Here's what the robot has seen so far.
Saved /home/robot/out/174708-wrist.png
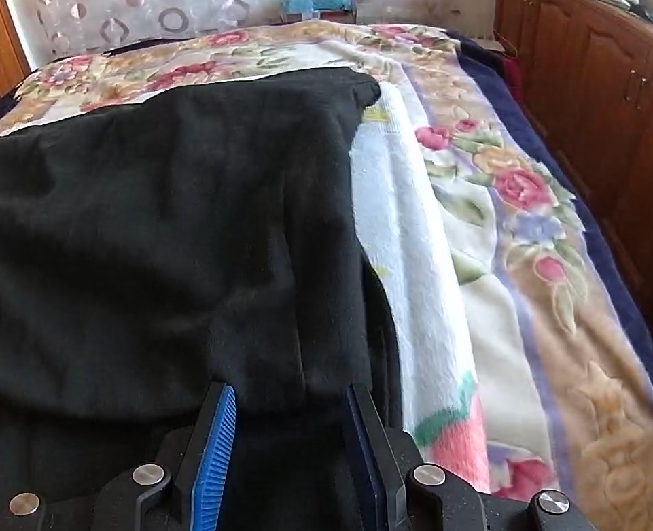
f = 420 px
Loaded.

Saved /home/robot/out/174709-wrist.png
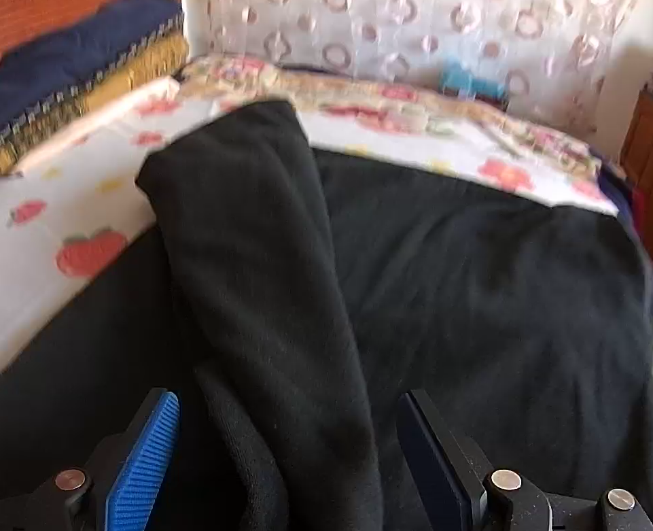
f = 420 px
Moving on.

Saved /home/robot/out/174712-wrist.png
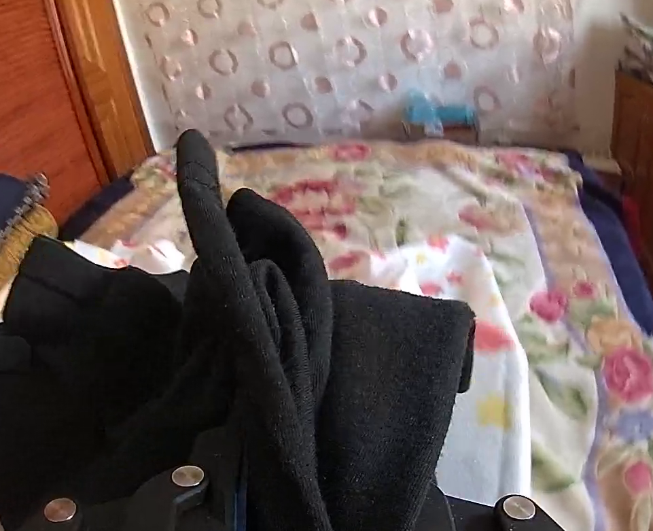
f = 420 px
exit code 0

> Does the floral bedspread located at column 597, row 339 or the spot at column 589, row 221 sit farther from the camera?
the spot at column 589, row 221
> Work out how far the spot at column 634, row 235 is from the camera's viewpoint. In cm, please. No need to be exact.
I'd say 118 cm.
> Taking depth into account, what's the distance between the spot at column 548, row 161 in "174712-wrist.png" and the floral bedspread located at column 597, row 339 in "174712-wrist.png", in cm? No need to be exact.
About 78 cm apart.
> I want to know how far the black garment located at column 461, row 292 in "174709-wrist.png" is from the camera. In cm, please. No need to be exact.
Roughly 20 cm.
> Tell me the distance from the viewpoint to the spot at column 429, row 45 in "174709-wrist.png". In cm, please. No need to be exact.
It's 180 cm away.
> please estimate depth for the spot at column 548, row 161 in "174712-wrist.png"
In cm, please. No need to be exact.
The camera is 120 cm from the spot at column 548, row 161 in "174712-wrist.png".
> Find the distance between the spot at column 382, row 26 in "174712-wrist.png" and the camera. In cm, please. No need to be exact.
About 160 cm from the camera.
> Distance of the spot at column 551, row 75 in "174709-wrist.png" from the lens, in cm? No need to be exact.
Its depth is about 165 cm.
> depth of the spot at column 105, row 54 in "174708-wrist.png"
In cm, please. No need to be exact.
The depth is 120 cm.
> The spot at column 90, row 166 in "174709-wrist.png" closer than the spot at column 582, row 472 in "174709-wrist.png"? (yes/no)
no
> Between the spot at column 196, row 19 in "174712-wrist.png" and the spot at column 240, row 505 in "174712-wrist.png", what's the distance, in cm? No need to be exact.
Straight line: 215 cm.
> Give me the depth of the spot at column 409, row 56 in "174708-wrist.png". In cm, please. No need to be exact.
It's roughly 99 cm from the lens.
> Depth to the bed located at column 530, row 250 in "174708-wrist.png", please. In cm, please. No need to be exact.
Close to 54 cm.
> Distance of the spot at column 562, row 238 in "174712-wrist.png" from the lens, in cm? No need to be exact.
Approximately 86 cm.
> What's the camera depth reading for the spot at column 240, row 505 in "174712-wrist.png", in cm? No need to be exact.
Roughly 7 cm from the viewpoint.
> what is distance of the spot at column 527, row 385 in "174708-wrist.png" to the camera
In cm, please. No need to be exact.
The spot at column 527, row 385 in "174708-wrist.png" sits about 41 cm away.
